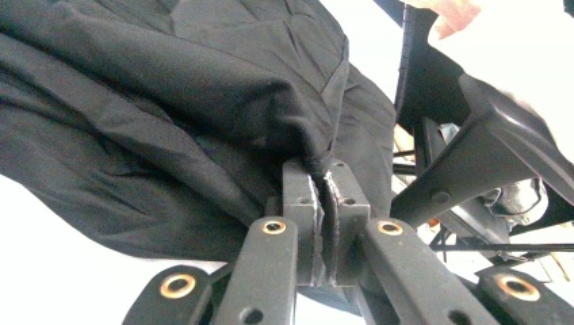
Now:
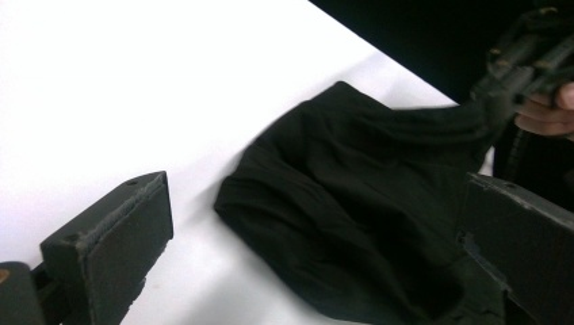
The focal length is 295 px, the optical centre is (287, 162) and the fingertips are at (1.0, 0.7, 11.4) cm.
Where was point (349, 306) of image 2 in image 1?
[162, 238]
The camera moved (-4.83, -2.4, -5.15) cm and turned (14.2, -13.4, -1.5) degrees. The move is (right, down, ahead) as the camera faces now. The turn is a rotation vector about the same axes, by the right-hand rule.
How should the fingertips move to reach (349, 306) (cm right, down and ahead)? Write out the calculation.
In image 1: (162, 238)
Lens distortion: small
With the camera's turn undone = (162, 238) rotated by (-14.2, 13.4, 1.5) degrees = (227, 312)
Shift in x = 227 − 349 = -122 px
Pixels from centre = 227 − 287 = -60 px
Depth = (focal length × move right − pixels from centre × move ahead) ÷ shift = (295 × (-4.83) − (-60) × (-5.15)) ÷ (-122) = (-1424.85 − 309) ÷ (-122) = -1733.85 ÷ (-122) = 14.2 cm
Right of the camera = (x − centre x) × depth ÷ focal length = (349 − 287) × 14.2 ÷ 295 = 3.0 cm
Down from the camera = (y − centre y) × depth ÷ focal length = (306 − 162) × 14.2 ÷ 295 = 6.9 cm
Offset = (right, down, depth) − fingertips = (3.0, 6.9, 14.2) − (1.0, 0.7, 11.4) = (2.0, 6.2, 2.8) cm
Between the fingers? no
